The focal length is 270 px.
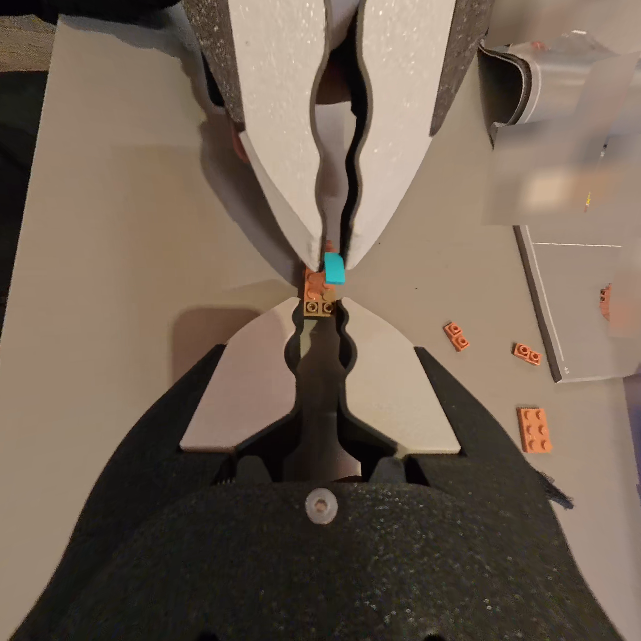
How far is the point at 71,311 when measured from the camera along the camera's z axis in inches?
5.18

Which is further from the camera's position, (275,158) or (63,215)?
(63,215)

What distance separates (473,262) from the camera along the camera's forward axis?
180 millimetres

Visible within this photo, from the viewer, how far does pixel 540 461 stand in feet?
0.508

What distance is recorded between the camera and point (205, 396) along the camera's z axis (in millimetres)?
75

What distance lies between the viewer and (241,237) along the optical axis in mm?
156

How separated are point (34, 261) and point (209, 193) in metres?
0.093

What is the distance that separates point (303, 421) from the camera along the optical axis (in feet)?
0.454

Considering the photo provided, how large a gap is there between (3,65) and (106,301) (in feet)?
5.564

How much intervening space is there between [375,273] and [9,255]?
0.219 m

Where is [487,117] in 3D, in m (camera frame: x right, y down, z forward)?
(0.134, -0.163, 0.215)

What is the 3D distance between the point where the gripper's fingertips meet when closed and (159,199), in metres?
0.109

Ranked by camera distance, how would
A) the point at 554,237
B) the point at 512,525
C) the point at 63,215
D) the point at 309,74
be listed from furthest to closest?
1. the point at 554,237
2. the point at 63,215
3. the point at 309,74
4. the point at 512,525

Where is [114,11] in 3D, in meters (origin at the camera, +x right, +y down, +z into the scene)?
(-0.132, -0.199, 0.173)

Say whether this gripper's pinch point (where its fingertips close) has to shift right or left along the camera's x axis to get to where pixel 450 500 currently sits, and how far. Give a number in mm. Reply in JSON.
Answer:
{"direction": "right", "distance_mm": 25}

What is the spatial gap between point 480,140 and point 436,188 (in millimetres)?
64

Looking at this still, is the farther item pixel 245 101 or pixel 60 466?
pixel 60 466

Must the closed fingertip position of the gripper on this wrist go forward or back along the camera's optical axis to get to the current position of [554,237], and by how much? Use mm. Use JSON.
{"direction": "forward", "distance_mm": 50}

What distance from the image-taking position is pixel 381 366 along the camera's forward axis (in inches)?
3.41

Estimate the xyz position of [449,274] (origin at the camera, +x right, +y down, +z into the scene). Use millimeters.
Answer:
(83, -30, 174)

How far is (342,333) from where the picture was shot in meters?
0.102

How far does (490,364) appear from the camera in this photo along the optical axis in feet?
0.538

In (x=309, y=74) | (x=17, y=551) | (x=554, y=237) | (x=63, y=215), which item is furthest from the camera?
(x=554, y=237)

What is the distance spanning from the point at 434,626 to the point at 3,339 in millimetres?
187

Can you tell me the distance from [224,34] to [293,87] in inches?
0.84

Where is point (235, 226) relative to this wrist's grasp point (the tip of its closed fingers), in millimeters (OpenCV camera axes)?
(-49, -45, 13)

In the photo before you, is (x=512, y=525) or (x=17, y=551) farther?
(x=17, y=551)
